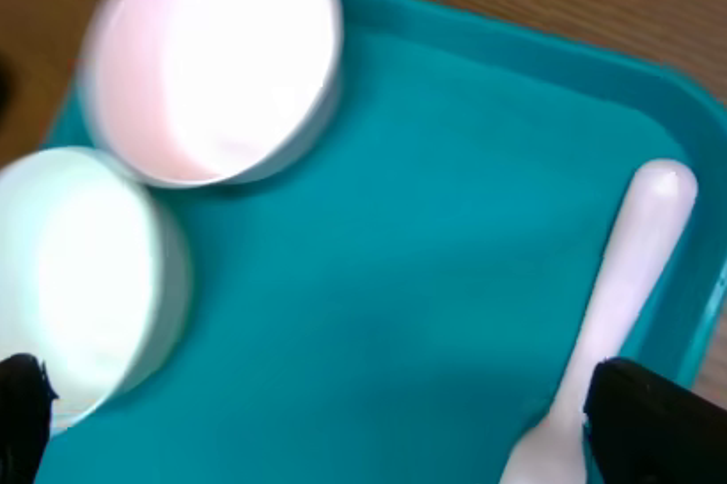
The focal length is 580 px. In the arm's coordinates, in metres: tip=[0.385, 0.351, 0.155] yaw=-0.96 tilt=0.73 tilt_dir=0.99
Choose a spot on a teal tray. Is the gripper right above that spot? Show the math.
Teal tray: pixel (355, 383)
Spot straight below the gripper: (435, 348)
Error right in the picture ≈ -0.034 m
Error up in the picture ≈ -0.015 m
Picture right, in the arm's axes = (cos(yaw), sin(yaw)) = (cos(-0.96), sin(-0.96)) = (0.574, -0.819)
Picture up, in the arm's axes = (-sin(yaw), cos(yaw)) = (0.819, 0.574)
Move = error right × picture right + error up × picture up = -0.034 × (0.574, -0.819) + (-0.015) × (0.819, 0.574) = (-0.032, 0.019) m
Target = tip + move = (0.385, 0.351) + (-0.032, 0.019) = (0.353, 0.370) m
Length of the move = √((-0.032)² + 0.019²) = 0.037 m
Lined up (within 0.02 m)? 0.037 ≥ 0.02, so no
